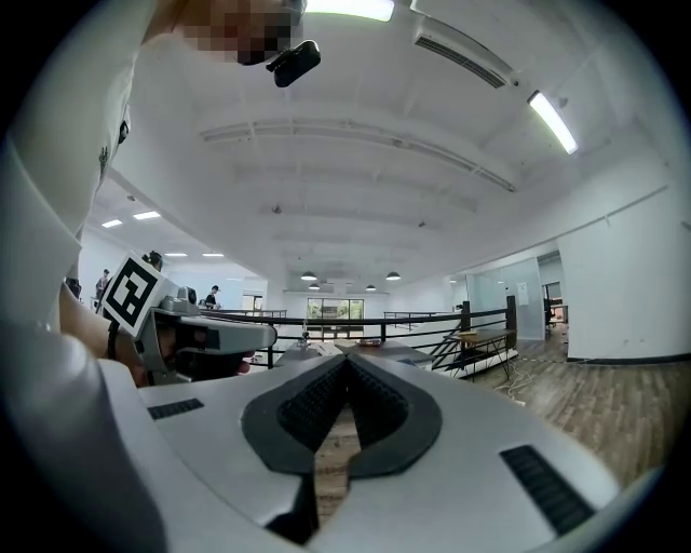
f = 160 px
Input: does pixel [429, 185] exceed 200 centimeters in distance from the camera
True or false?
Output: True
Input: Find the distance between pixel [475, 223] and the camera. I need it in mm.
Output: 3592 millimeters
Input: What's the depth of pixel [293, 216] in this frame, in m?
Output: 4.360 meters
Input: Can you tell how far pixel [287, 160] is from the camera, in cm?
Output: 250.6 centimeters
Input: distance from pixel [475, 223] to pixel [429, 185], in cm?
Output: 181.9 centimeters
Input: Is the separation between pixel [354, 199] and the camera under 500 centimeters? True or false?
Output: True
